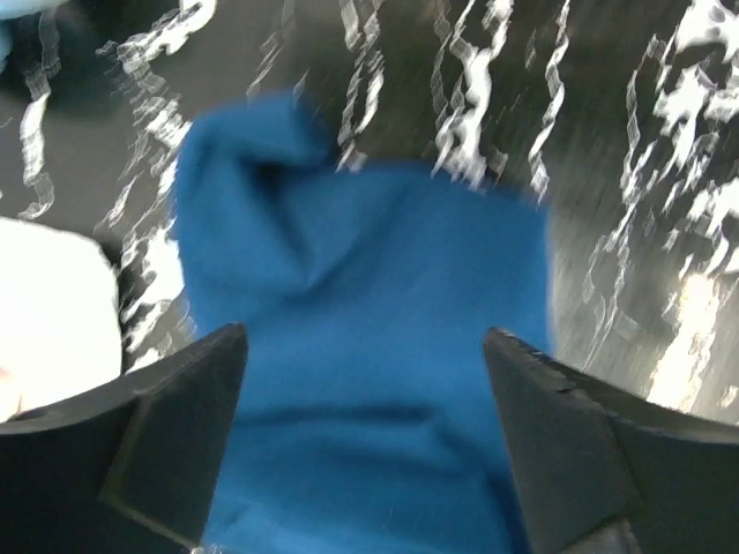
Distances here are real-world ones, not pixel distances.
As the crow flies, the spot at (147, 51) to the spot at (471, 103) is 179 mm.
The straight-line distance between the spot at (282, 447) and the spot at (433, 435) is 85 mm.
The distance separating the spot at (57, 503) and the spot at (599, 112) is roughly 246 mm.
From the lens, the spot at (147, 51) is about 245 mm away.
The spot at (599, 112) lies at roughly 217 mm from the camera.
